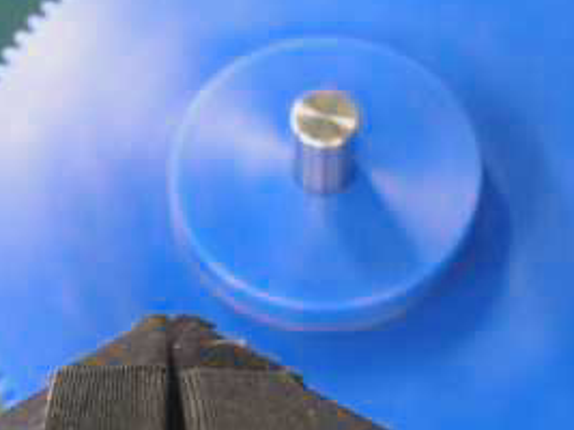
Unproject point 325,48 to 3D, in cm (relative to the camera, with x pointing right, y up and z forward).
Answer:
(0.7, 3.3, 28.1)

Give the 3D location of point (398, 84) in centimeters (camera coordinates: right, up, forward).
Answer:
(2.2, 2.5, 27.8)

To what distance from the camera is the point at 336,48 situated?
0.281 metres

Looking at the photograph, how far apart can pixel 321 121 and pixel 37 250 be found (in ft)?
0.206

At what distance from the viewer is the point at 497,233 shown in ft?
0.908

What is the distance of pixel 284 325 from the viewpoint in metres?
0.270

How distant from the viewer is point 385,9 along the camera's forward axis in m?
0.296

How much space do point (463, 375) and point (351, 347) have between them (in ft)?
0.071

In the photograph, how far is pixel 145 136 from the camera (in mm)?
284

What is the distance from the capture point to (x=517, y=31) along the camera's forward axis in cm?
29.0

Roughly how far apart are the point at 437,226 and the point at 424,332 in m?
0.020

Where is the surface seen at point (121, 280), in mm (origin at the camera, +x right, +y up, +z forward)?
(-33, -13, 275)

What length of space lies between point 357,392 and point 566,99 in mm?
72

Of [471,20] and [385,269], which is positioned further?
[471,20]

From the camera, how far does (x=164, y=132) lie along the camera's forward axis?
11.21 inches

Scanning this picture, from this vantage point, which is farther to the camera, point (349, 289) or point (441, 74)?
point (441, 74)

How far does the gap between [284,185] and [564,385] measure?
6.4 cm

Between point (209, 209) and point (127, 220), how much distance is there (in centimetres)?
2.0

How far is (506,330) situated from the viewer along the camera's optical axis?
26.8 centimetres

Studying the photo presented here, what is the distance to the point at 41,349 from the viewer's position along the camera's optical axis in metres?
0.265
